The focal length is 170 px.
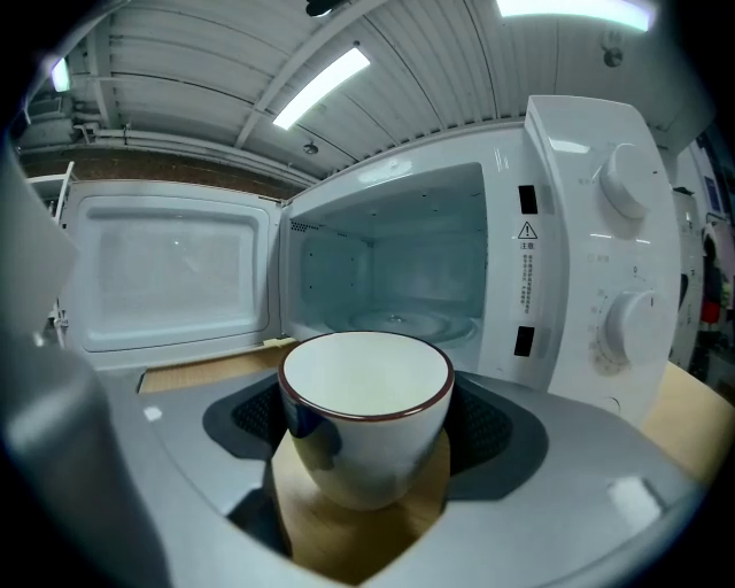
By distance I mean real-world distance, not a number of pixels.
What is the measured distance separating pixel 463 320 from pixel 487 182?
237 mm

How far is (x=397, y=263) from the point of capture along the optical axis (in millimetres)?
453

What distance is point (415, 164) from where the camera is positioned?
138 millimetres

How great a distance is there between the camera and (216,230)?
19.7 cm

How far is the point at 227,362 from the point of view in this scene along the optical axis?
201 mm

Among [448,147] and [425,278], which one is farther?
[425,278]

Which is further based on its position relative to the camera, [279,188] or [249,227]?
[279,188]

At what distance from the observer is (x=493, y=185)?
0.340 feet

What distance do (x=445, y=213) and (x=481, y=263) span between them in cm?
14.1

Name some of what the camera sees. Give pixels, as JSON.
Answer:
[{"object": "cup", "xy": [365, 414]}]

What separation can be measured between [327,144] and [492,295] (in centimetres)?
310.2

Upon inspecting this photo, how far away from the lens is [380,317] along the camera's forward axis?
1.074ft

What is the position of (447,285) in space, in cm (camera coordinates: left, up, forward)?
(-18.4, 1.6, 38.5)

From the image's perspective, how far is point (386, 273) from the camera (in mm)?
475

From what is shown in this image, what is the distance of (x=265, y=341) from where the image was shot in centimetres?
25.8

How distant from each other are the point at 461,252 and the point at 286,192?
132.34 inches

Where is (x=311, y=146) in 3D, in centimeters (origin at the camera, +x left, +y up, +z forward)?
(74.5, 191.7, 182.6)

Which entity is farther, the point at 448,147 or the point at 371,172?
the point at 371,172
